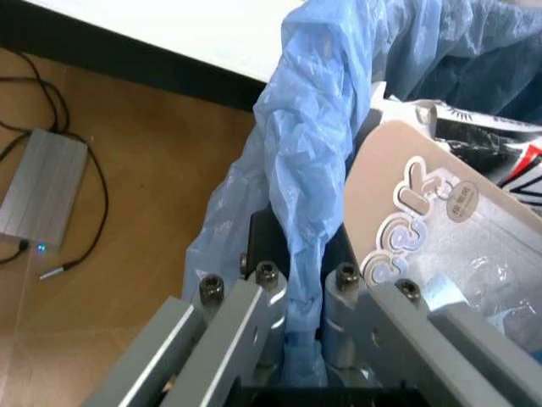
(1) Find the depth of the spot at pixel [99, 145].
Solution: 893 millimeters.
(2) Order the spot at pixel [98, 317] and the spot at pixel [118, 147] by distance to the camera: which is closest?
Solution: The spot at pixel [98, 317].
(3) Work out how far the spot at pixel [246, 73] is from the camera's viewpoint.
Solution: 182 millimeters.
(4) Please verify whether the lens is less than 2000 millimeters from the spot at pixel [96, 286]. (yes/no)
Solution: Yes.
(5) depth of the spot at pixel [217, 160]
Solution: 1085 millimeters.
(6) Give me the range from the camera to the spot at pixel [156, 230].
Solution: 889 millimeters.
